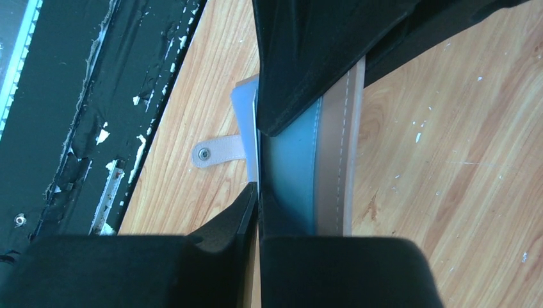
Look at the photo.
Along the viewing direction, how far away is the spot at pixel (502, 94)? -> 23.4 centimeters
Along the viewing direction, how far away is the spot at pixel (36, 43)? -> 22.7 centimeters
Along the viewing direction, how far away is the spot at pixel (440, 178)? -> 24.3 centimeters
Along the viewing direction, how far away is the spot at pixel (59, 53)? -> 22.8 centimeters
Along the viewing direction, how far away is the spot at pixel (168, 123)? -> 23.8 centimeters
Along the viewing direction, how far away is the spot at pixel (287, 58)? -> 9.3 centimeters
